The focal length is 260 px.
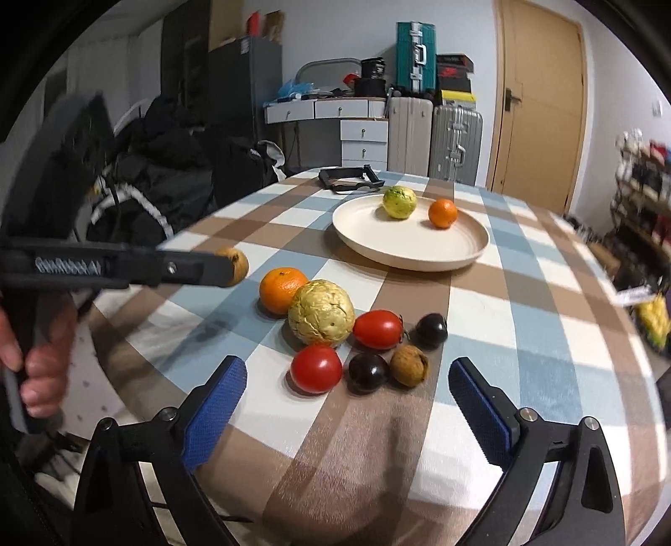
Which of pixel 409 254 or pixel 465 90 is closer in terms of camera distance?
pixel 409 254

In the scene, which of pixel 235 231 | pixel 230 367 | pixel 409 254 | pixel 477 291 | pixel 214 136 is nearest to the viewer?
pixel 230 367

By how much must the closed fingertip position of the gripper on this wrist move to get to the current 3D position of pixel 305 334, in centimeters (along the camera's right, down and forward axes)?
(-2.8, -0.8, 3.2)

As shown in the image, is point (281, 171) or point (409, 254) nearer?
point (409, 254)

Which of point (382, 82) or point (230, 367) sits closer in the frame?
point (230, 367)

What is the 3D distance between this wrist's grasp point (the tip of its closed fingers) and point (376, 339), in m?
0.044

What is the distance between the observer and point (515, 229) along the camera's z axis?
36.9 cm

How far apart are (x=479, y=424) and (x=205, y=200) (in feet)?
2.474

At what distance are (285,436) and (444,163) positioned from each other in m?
1.891

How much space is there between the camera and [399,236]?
1.045ft

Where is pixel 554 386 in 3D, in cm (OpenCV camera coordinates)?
(16.3, 7.5, 14.4)

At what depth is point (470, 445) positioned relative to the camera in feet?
0.400

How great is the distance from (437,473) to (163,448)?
0.133 meters

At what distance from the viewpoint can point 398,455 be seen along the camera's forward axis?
0.122 metres

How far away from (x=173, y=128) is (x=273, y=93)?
1.778 metres

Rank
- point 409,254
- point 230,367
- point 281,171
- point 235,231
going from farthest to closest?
1. point 281,171
2. point 235,231
3. point 409,254
4. point 230,367

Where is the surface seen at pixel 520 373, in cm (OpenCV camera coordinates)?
(13.3, 6.4, 15.9)

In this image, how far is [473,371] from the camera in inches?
3.70

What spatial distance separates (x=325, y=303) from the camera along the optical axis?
16.0cm

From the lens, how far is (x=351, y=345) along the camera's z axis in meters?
0.186

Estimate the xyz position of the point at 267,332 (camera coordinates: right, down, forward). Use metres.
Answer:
(-0.064, 0.033, 0.198)

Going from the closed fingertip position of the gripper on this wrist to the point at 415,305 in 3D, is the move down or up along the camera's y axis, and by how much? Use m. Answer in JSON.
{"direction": "up", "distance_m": 0.023}

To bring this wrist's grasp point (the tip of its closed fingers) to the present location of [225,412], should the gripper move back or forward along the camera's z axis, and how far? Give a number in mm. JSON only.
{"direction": "back", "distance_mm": 43}

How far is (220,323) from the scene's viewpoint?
204mm

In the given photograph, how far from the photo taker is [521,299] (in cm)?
22.7

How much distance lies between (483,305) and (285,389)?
0.189 m

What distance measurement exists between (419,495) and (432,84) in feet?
6.734
